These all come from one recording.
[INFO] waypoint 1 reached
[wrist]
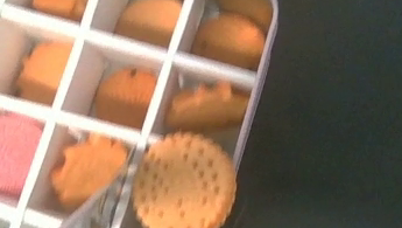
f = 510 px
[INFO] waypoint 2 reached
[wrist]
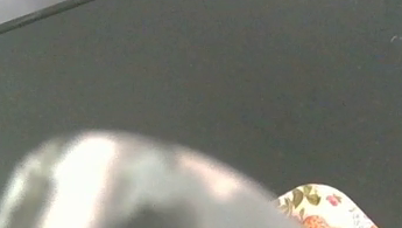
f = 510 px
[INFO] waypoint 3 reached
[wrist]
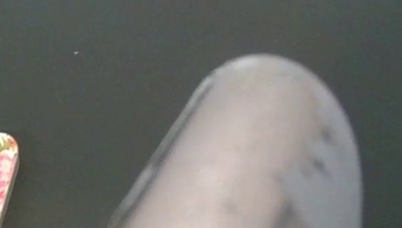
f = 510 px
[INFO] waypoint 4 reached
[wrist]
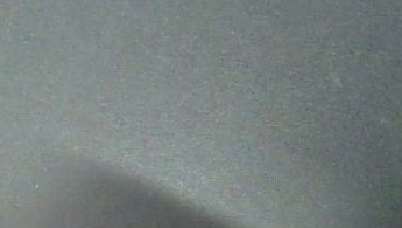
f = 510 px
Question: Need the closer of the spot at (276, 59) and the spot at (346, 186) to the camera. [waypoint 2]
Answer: the spot at (346, 186)

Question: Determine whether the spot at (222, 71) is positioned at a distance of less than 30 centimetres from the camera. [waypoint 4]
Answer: yes

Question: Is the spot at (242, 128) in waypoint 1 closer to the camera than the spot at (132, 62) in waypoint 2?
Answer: yes

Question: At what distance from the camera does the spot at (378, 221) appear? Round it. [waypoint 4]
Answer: roughly 13 centimetres

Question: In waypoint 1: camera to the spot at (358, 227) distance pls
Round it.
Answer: roughly 27 centimetres

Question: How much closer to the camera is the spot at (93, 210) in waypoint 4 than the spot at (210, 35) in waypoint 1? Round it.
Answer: 12 centimetres

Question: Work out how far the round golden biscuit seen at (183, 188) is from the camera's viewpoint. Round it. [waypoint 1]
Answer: roughly 22 centimetres

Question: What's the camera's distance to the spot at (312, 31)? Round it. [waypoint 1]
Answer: roughly 30 centimetres

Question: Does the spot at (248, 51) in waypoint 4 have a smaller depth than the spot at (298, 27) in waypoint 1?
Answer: yes

